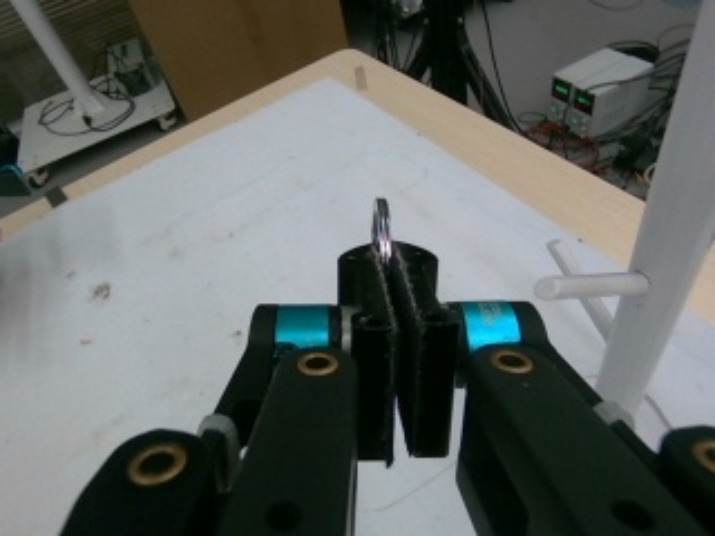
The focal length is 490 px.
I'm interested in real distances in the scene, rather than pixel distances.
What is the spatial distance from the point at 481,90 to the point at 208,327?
52.32 inches

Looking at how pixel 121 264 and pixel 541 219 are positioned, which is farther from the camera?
pixel 121 264

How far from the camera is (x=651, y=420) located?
257 mm

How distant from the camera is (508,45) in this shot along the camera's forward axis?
1.990 metres

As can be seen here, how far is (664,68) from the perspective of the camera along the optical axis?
5.014 ft

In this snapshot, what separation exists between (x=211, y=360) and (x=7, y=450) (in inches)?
6.21

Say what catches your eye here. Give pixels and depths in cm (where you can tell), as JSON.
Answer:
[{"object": "short peg", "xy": [593, 286], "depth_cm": 15.0}, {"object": "small metal ring", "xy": [378, 233]}, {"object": "white branched stand", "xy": [680, 190], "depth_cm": 13.7}]

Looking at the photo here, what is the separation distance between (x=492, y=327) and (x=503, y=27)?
2.335m

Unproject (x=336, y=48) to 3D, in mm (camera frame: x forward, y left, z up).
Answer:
(1951, 87, 888)

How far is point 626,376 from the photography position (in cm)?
20.9

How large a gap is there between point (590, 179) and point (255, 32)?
1680 millimetres

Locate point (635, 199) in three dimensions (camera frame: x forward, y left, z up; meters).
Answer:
(0.402, -0.224, 0.055)

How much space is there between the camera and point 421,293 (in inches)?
3.54

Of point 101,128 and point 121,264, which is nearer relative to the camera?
point 121,264

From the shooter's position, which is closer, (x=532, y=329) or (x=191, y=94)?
(x=532, y=329)

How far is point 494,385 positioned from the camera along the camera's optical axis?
66mm

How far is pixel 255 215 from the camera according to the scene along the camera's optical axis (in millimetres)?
455

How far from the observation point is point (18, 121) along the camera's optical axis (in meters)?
2.280
